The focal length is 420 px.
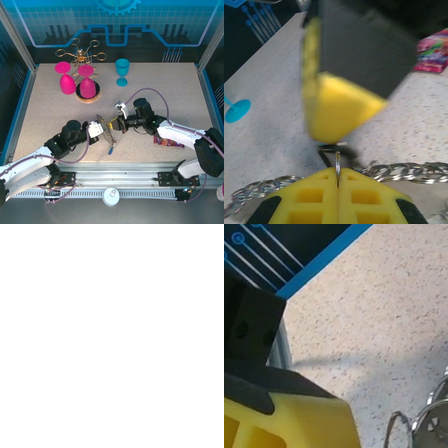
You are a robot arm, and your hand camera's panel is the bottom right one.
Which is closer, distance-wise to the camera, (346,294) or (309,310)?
(346,294)

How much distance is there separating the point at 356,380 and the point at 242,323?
25.6 centimetres

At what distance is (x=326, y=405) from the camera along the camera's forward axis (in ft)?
0.368

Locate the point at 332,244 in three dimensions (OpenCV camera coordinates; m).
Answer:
(-0.003, -0.135, 0.656)

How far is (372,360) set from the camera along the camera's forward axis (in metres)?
0.406

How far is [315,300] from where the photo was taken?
0.560 metres

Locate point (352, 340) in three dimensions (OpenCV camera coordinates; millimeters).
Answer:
(18, 5, 450)

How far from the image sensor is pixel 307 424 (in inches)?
4.07

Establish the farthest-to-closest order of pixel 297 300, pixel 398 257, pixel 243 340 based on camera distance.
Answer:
pixel 297 300 → pixel 398 257 → pixel 243 340

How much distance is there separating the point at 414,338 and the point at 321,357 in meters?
0.124

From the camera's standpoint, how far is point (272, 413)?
10.3cm

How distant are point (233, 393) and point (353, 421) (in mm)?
34

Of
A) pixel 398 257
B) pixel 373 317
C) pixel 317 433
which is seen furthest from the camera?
pixel 398 257

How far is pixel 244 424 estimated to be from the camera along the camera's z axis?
0.346 feet

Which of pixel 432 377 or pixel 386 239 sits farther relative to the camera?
pixel 386 239

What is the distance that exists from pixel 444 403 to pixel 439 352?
0.241 m

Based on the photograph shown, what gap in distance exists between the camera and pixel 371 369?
0.398m

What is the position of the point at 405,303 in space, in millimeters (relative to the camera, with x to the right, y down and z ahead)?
(70, -32, 425)

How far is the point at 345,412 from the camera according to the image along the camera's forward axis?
11.8 centimetres

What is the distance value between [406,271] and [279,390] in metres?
0.374

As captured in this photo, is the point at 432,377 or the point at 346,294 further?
the point at 346,294

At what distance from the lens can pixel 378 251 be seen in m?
0.526
